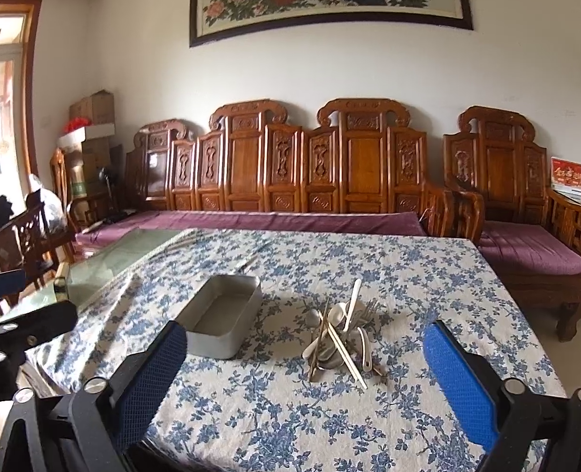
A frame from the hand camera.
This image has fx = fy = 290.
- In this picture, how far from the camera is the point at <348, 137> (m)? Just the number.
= 1.553
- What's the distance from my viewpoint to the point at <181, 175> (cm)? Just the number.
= 188.7
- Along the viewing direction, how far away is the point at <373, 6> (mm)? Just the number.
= 1274
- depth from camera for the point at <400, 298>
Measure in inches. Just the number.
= 24.0
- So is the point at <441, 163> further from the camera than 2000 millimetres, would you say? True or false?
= false
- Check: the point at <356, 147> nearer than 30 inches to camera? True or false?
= false
